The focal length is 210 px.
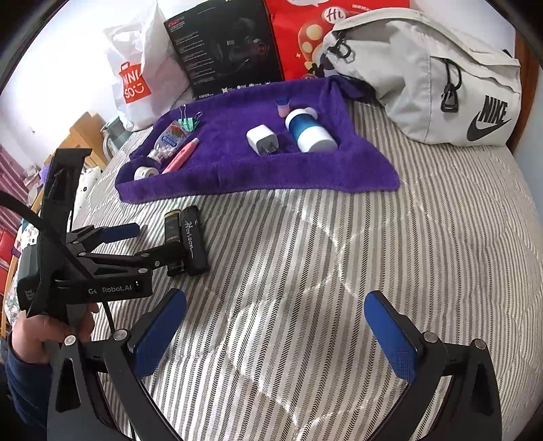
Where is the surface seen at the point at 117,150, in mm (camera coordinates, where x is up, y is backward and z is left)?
(248, -470, 489)

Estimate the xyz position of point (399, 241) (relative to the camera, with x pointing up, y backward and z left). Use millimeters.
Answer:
(-9, -159, -108)

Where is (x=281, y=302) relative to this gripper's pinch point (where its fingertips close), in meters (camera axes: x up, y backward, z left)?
(-0.019, -0.027, -0.003)

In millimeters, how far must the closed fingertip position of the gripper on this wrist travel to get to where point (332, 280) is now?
51

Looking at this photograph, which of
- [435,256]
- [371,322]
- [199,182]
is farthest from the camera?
[199,182]

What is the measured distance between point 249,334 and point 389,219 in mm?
155

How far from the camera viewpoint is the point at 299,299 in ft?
0.508

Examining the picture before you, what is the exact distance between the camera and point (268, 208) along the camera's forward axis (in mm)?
205

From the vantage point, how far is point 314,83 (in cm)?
27.1

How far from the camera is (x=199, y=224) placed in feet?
0.674

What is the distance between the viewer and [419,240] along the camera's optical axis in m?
0.154

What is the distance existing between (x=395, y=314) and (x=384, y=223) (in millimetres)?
112

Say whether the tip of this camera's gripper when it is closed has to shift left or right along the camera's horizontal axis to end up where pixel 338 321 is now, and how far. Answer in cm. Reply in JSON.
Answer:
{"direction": "right", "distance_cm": 4.5}

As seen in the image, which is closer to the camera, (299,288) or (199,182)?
(299,288)

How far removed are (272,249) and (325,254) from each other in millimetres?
46

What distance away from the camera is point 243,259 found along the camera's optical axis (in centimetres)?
18.2

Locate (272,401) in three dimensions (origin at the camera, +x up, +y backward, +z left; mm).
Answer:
(-127, -118, 3)

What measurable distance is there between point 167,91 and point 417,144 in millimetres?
483

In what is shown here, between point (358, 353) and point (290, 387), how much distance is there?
0.055 metres

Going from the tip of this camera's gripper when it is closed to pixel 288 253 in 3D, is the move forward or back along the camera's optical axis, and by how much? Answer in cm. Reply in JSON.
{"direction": "forward", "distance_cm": 4.7}

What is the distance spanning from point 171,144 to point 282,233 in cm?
23.4

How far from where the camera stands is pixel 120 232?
0.655 feet

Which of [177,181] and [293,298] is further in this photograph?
[177,181]

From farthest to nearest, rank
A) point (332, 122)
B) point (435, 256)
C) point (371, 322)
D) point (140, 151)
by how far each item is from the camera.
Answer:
point (140, 151) > point (332, 122) > point (435, 256) > point (371, 322)

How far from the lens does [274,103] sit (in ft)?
0.992

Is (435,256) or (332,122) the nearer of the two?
(435,256)

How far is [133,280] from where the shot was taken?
121 millimetres
